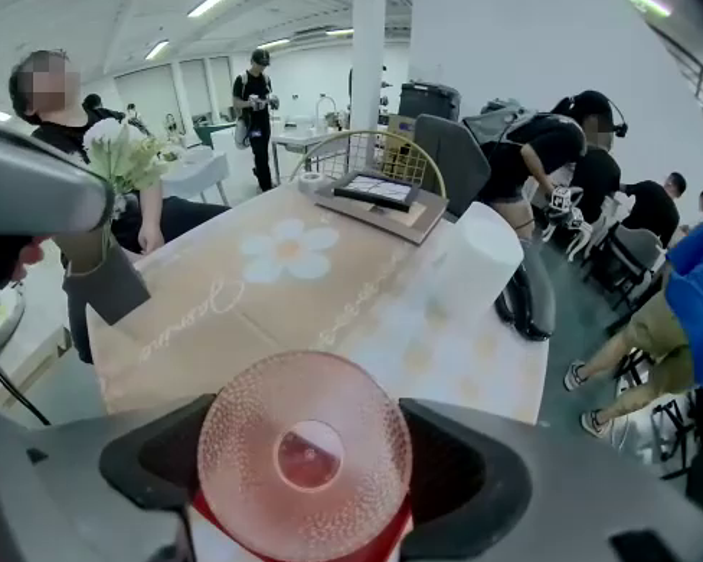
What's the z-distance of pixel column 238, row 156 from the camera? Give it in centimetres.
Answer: 308.5 cm
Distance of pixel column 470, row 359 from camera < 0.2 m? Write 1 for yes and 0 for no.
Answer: 0
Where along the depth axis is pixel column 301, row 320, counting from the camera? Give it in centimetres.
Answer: 25.2 cm
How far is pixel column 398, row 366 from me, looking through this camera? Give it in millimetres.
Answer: 227 mm
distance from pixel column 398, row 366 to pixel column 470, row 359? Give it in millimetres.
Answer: 92 mm
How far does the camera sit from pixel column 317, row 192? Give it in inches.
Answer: 17.2 in
